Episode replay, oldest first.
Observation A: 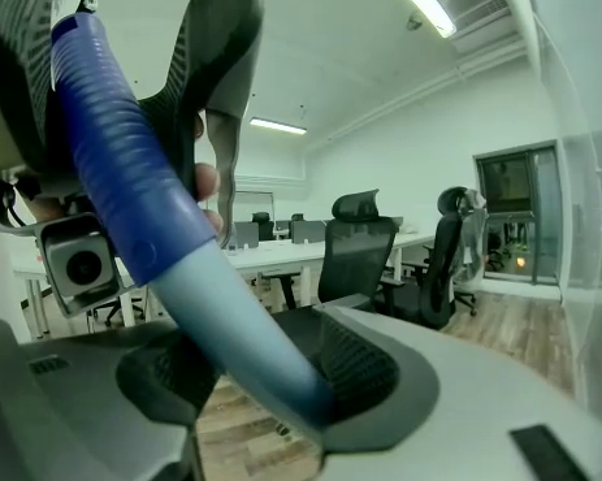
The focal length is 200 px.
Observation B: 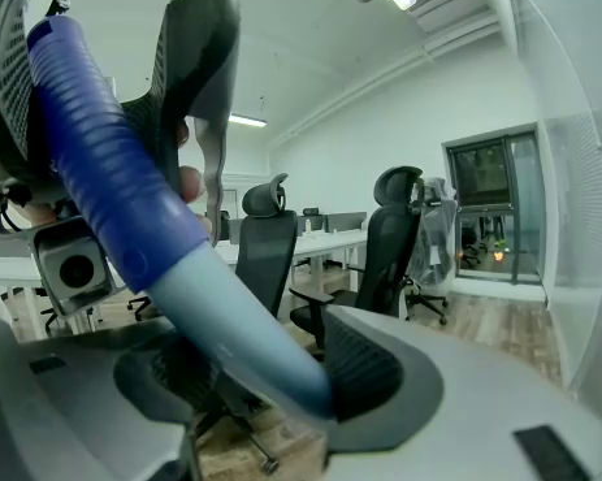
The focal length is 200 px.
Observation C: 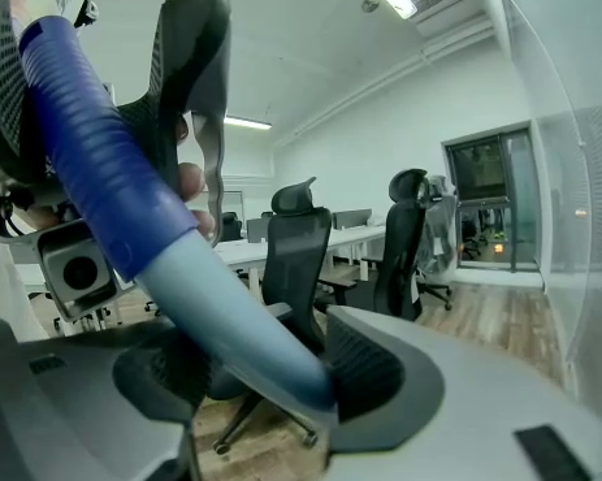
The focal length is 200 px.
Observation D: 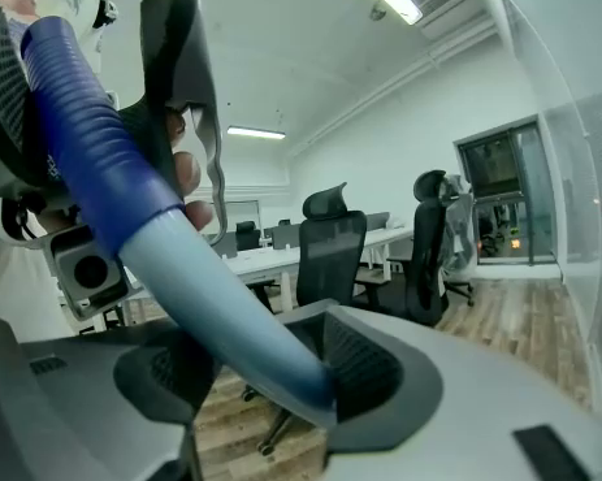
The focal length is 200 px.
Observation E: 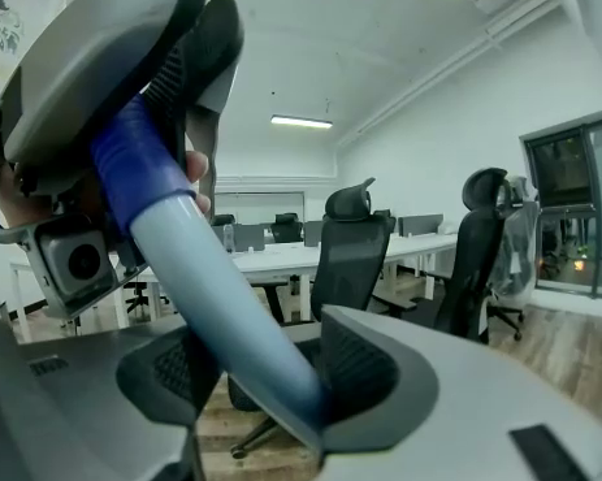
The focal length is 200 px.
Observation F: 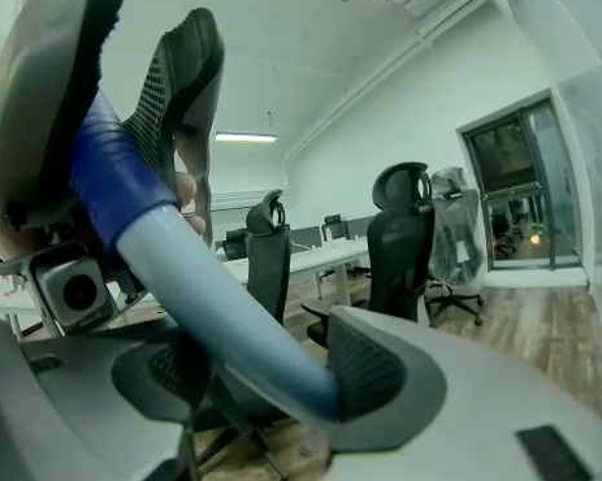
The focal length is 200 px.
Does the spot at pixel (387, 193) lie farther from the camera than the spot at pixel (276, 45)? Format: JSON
{"value": false}
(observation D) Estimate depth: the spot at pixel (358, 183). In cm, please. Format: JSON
{"value_cm": 393}
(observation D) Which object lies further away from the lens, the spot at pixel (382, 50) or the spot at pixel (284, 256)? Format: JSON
{"value": "spot at pixel (382, 50)"}
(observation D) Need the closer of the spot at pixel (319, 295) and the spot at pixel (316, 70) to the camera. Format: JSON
{"value": "spot at pixel (319, 295)"}
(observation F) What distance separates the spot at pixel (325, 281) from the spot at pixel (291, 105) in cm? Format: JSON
{"value_cm": 371}
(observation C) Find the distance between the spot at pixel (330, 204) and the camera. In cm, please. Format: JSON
{"value_cm": 421}
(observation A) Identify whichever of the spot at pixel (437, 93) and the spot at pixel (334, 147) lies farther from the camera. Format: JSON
{"value": "spot at pixel (334, 147)"}
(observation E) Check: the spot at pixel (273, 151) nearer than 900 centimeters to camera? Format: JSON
{"value": true}
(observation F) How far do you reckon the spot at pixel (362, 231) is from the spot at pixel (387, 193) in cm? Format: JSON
{"value_cm": 203}
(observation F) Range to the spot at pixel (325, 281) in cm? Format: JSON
{"value_cm": 369}
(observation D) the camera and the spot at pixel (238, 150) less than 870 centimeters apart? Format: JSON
{"value": true}
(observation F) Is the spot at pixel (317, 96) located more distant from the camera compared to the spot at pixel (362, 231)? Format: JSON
{"value": true}
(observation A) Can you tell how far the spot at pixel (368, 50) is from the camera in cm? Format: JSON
{"value_cm": 230}
